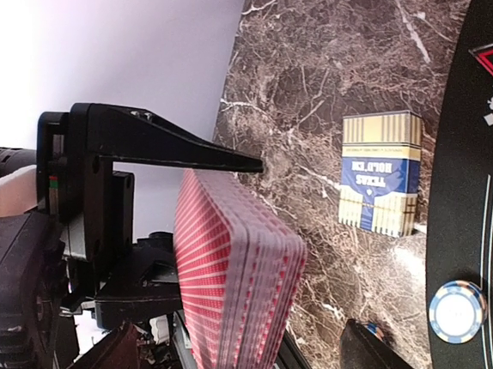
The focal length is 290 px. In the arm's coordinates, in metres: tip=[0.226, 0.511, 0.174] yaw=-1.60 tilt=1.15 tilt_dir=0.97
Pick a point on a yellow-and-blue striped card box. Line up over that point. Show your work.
Yellow-and-blue striped card box: pixel (380, 145)
Where the gripper would land: (239, 341)
Offset right in the picture: about -0.039 m (measured in the arm's xy plane; from this camera angle, the point appears right of the landing spot)
Offset up in the picture: about 0.093 m
Picture right, in the arm's axes = (cos(yaw), sin(yaw)) = (cos(-1.60), sin(-1.60)) = (-0.029, -1.000)
Picture up, in the arm's axes = (-sin(yaw), cos(yaw)) = (1.000, -0.029)
Move = offset right * picture right + offset up * picture up = -0.039 * (-0.029, -1.000) + 0.093 * (1.000, -0.029) = (0.094, 0.036) m
New position = tip + move = (0.226, 0.511) + (0.094, 0.036) = (0.320, 0.547) m
Length of the move = sqrt(0.094^2 + 0.036^2) = 0.101 m
Lined up to begin with (within 0.02 m)? 0.101 >= 0.02, so no
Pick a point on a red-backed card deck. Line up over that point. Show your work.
Red-backed card deck: pixel (240, 258)
Where the gripper would land: (239, 341)
Offset right in the picture: about 0.029 m
Offset up in the picture: about 0.035 m
Picture right, in the arm's axes = (cos(yaw), sin(yaw)) = (cos(-1.60), sin(-1.60)) = (-0.029, -1.000)
Picture up, in the arm's axes = (-sin(yaw), cos(yaw)) = (1.000, -0.029)
Move = offset right * picture right + offset up * picture up = 0.029 * (-0.029, -1.000) + 0.035 * (1.000, -0.029) = (0.034, -0.030) m
New position = tip + move = (0.226, 0.511) + (0.034, -0.030) = (0.260, 0.481) m
Length of the move = sqrt(0.034^2 + (-0.030)^2) = 0.045 m
Lined up to begin with (within 0.02 m)? 0.045 >= 0.02, so no
